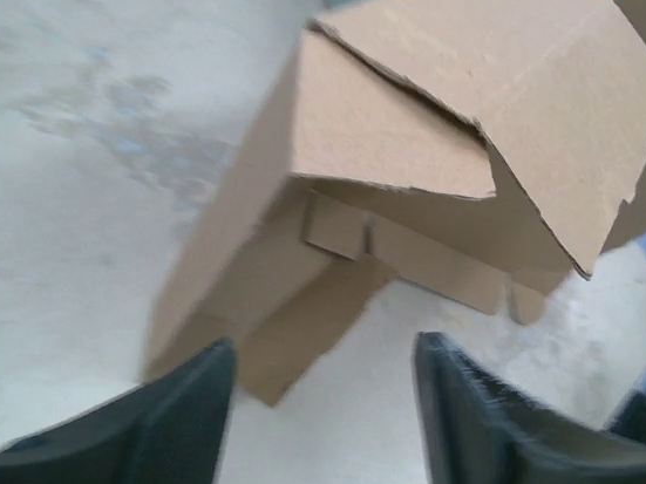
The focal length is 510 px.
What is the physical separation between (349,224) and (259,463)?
8.49 inches

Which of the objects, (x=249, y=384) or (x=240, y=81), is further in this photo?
(x=240, y=81)

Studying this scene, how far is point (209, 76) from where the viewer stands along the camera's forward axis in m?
0.51

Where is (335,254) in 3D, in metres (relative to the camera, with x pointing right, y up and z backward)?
(0.012, -0.012, -0.456)

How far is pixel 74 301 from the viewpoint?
36.4 cm

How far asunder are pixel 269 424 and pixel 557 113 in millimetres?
290

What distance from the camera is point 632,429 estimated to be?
0.49m

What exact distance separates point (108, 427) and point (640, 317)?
0.69 meters

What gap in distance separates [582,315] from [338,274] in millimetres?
315

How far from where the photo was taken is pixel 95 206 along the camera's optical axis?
40.4cm

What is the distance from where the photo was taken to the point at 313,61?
175 millimetres

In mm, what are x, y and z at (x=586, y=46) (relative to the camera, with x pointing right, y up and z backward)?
(123, 91, -227)

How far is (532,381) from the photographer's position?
1.613 ft

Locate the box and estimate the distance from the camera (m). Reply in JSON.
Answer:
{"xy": [441, 148], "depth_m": 0.176}

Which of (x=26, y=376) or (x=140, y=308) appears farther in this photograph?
(x=140, y=308)

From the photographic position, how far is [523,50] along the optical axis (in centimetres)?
21.0

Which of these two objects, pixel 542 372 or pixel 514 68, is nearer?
pixel 514 68

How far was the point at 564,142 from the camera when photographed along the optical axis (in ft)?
0.65
